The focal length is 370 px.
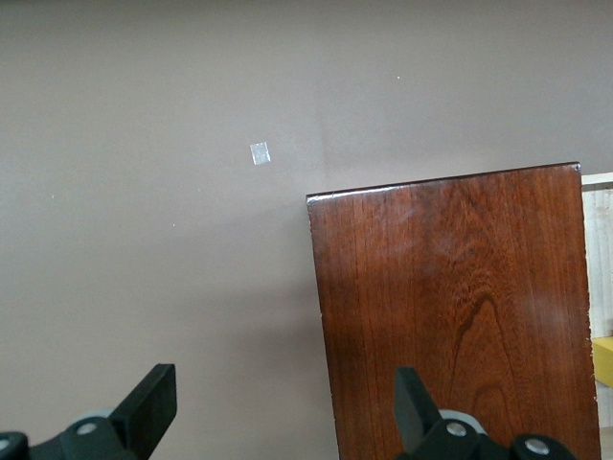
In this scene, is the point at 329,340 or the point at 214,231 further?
the point at 214,231

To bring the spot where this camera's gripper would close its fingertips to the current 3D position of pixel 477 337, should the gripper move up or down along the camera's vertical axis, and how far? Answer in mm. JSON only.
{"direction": "down", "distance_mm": 37}

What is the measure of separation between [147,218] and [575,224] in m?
0.532

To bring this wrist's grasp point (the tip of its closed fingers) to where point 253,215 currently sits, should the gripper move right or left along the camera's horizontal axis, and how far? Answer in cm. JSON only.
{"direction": "left", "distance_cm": 7.3}

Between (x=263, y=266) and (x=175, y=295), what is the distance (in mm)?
140

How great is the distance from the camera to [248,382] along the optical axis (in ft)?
1.865

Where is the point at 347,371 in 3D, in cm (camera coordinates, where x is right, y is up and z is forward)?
(3.6, -13.1, 35.4)

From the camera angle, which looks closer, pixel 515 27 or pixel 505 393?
pixel 505 393

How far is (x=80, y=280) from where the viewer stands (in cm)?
55.6

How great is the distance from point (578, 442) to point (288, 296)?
1.220ft

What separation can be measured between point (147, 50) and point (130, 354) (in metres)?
0.452

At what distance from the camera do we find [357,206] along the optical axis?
342 millimetres

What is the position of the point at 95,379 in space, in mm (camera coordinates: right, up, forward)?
(-330, -223, 567)

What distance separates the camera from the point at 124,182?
54.6 cm

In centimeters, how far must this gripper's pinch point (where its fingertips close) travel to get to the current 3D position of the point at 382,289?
20.0

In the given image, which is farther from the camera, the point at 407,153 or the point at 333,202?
the point at 407,153

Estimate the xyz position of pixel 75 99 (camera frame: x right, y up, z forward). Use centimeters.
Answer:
(-34.1, 19.7, 53.6)

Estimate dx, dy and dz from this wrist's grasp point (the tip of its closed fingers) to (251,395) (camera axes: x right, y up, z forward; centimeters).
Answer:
(-7.9, -18.6, 40.5)

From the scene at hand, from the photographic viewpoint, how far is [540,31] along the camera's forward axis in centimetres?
53.5

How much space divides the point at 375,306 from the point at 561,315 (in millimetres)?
179

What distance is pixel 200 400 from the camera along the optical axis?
569 millimetres

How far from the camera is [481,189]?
13.50 inches

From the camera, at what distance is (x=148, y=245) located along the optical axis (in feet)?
1.813

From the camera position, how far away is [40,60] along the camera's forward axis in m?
0.532

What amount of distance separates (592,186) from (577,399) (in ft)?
0.769
